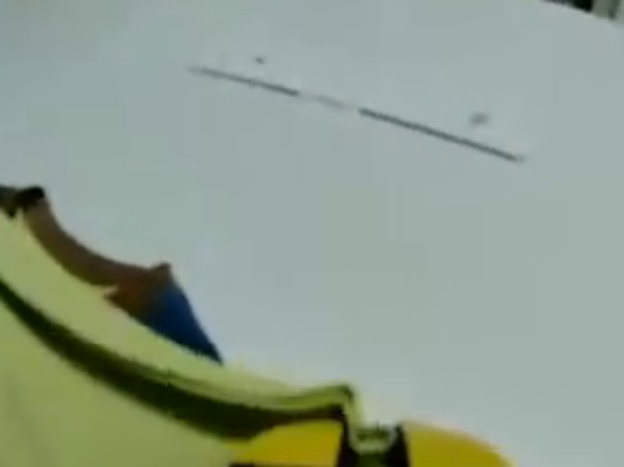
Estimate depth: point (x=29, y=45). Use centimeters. about 50.2 centimeters
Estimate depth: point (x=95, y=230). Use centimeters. about 22.3 centimeters
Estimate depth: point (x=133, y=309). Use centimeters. about 18.0 centimeters
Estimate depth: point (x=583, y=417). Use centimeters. about 13.7 centimeters
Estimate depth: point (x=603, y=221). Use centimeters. about 21.7 centimeters
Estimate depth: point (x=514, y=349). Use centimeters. about 16.3 centimeters
